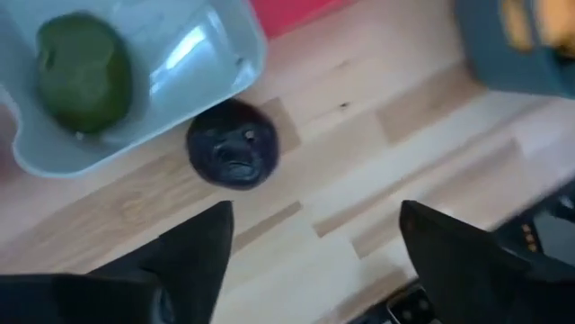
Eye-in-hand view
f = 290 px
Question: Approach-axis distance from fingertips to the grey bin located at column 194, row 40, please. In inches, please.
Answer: about 5.7 inches

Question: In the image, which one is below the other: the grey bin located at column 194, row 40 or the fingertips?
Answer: the fingertips

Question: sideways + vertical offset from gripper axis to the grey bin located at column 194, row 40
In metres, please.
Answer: 0.084 metres to the left; 0.070 metres up

